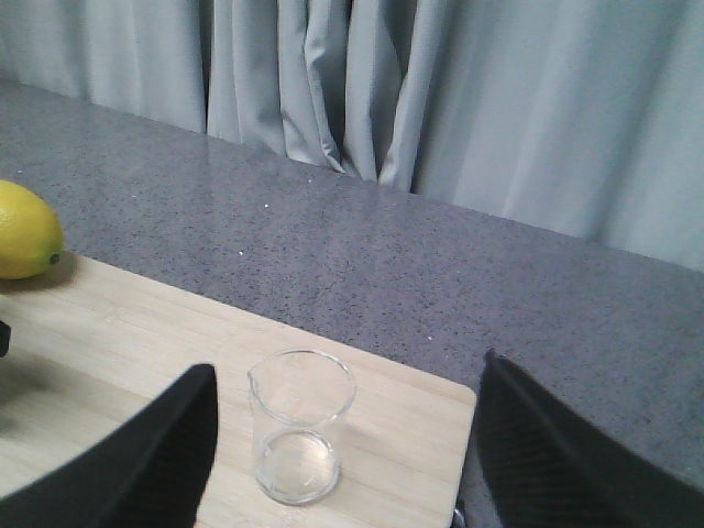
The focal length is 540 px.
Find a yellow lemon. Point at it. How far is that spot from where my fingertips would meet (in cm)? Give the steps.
Where the fingertips would meet: at (359, 399), depth ≈ 11.7 cm
Yellow lemon: at (24, 230), depth ≈ 35.5 cm
Ahead = object depth − fingertip depth = 35.5 − 11.7 = 23.8 cm
Right of the fingertips ≈ -21.7 cm
Down from the fingertips ≈ -4.6 cm
Total distance = √(ahead² + right² + down²) = √(23.8² + (-21.7)² + (-4.6)²) = 32.5 cm
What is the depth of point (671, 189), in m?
0.56
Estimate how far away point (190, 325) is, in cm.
36.6
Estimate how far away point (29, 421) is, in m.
0.29
